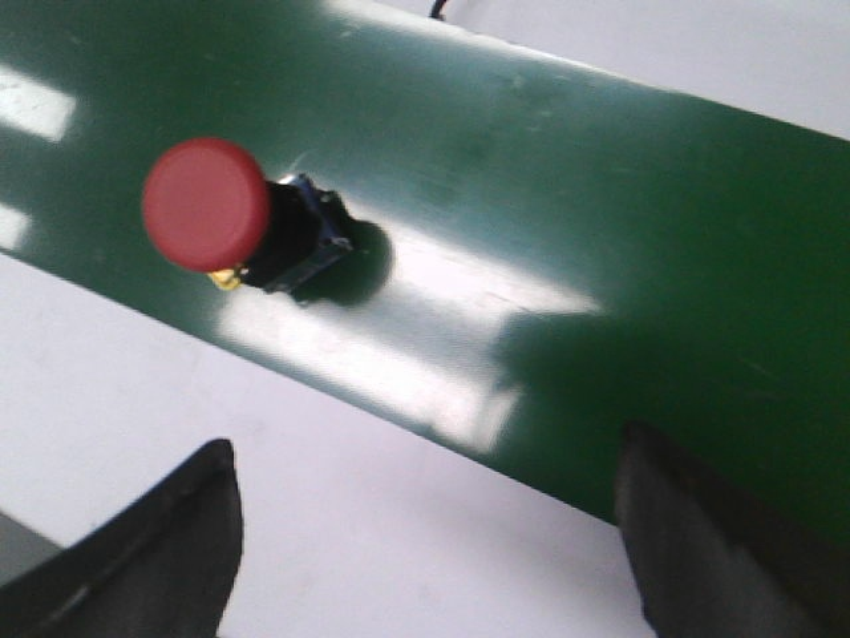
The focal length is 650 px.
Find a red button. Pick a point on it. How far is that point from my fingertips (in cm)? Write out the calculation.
Where the fingertips would meet: at (437, 483), depth: about 11.7 cm
Red button: at (205, 200), depth: about 14.9 cm
Forward = object depth - fingertip depth = 14.9 - 11.7 = 3.2 cm
Right of the fingertips: about -5.2 cm
Down from the fingertips: about -5.5 cm
Total distance = sqrt(forward^2 + right^2 + down^2) = sqrt(3.2^2 + (-5.2)^2 + (-5.5)^2) = 8.2 cm
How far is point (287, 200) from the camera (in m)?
0.173
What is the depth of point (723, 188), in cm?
22.3
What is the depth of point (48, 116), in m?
0.282
